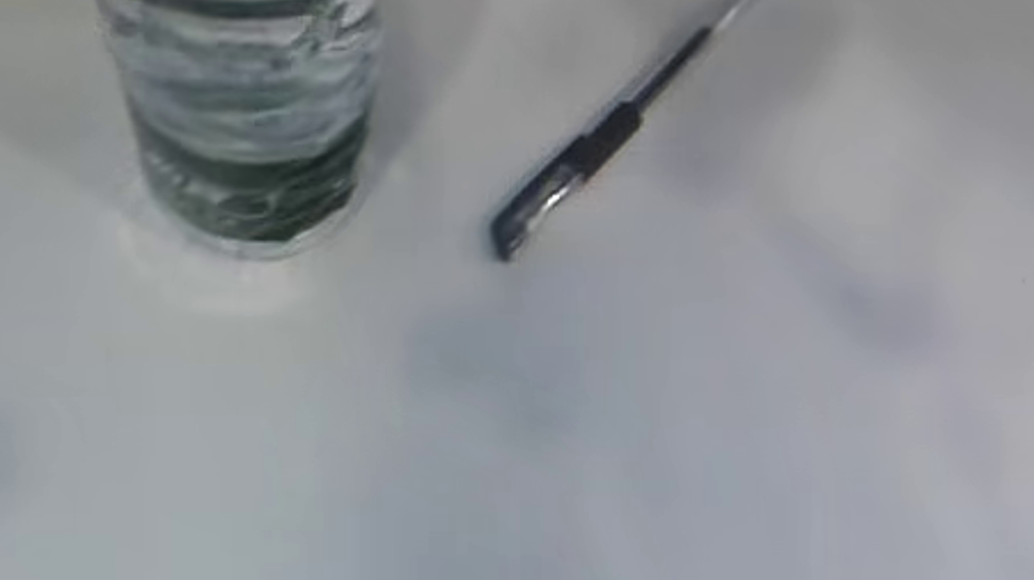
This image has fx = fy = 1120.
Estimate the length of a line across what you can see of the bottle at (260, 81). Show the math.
Actual span ≈ 5.5 cm
Opposite edges: (122, 81), (374, 81)
Apparent span = 374 - 122 = 252 px
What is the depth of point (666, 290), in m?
0.373
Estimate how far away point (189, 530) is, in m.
0.320
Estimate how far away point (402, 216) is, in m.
0.354
